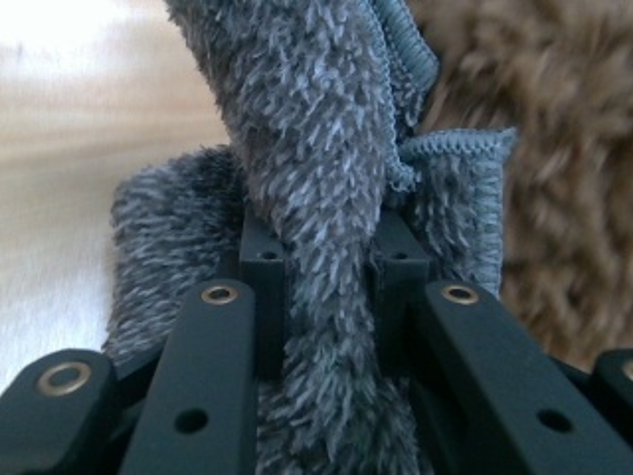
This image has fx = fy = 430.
Depth-wise, the spot at pixel 469,355 or the spot at pixel 226,238: which comes first? the spot at pixel 469,355
Order the grey cloth at 315,127 and the spot at pixel 38,167 by distance to the camera: which is closest? the grey cloth at 315,127
Please report the distance between the lens and the spot at pixel 28,222. In centimetres, please. 11.2 centimeters
Judging by depth only, is the spot at pixel 440,341 nearer to the viewer than the spot at pixel 167,84? yes
